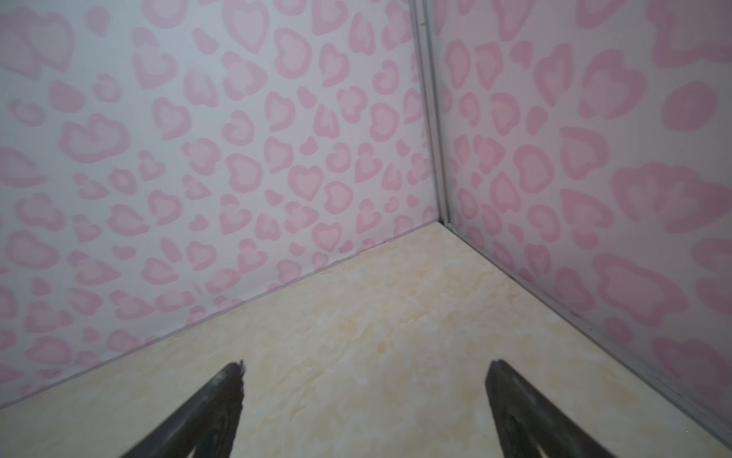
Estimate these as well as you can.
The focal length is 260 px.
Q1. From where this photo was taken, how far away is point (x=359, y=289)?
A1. Point (x=359, y=289) sits about 51.1 cm away.

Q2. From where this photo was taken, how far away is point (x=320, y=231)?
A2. Point (x=320, y=231) sits about 60.1 cm away.

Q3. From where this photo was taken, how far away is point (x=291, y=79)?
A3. Point (x=291, y=79) sits about 47.3 cm away.

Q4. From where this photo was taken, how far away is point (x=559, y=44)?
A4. Point (x=559, y=44) sits about 29.4 cm away.

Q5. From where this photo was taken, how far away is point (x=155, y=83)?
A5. Point (x=155, y=83) sits about 42.4 cm away.

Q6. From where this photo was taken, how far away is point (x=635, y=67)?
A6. Point (x=635, y=67) sits about 24.1 cm away.

